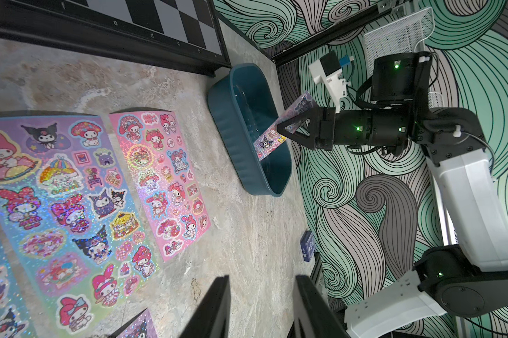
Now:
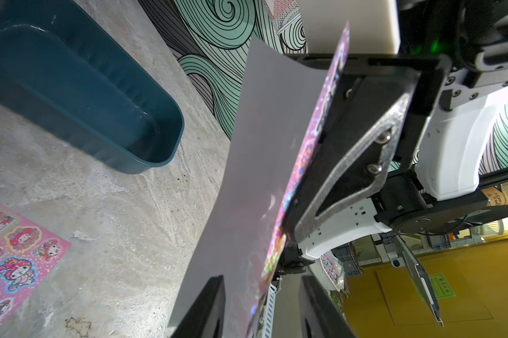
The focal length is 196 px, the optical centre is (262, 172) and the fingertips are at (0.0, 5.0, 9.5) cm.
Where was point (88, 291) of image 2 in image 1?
[206, 265]
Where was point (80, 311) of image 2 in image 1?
[199, 277]
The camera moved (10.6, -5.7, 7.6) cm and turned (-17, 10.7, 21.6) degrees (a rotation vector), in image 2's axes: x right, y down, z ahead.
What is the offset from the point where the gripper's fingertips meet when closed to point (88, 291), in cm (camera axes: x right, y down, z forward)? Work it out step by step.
In image 1: (206, 265)
Lens distortion: small
With the camera's turn undone = (206, 265) rotated by (17, -10.7, -21.6) degrees = (200, 224)
Parallax in x = 200 - 88 = 112 px
Pixels from centre = 200 - 262 = -62 px
Depth = (focal length × move right - pixels from centre × move ahead) / parallax = (196 × 10.6 - (-62) × 7.6) / 112 = (2077.6 - (-471.2)) / 112 = 2548.8 / 112 = 22.8 cm
Right of the camera ≈ -20.4 cm
Down from the camera ≈ 13.0 cm
Offset = (right, down, depth) - fingertips = (-20.4, 13.0, 22.8) - (0.0, 5.0, 9.5) = (-20.4, 8.0, 13.3) cm
Would closing now pinch that exact spot? no
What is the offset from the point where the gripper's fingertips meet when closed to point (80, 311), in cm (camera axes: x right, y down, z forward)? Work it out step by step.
In image 1: (199, 277)
Lens distortion: small
With the camera's turn undone = (199, 277) rotated by (17, -10.7, -21.6) degrees = (198, 236)
Parallax in x = 198 - 80 = 118 px
Pixels from centre = 198 - 262 = -64 px
Depth = (focal length × move right - pixels from centre × move ahead) / parallax = (196 × 10.6 - (-64) × 7.6) / 118 = (2077.6 - (-486.4)) / 118 = 2564 / 118 = 21.7 cm
Right of the camera ≈ -20.3 cm
Down from the camera ≈ 14.4 cm
Offset = (right, down, depth) - fingertips = (-20.3, 14.4, 21.7) - (0.0, 5.0, 9.5) = (-20.3, 9.4, 12.2) cm
Would closing now pinch that exact spot? no
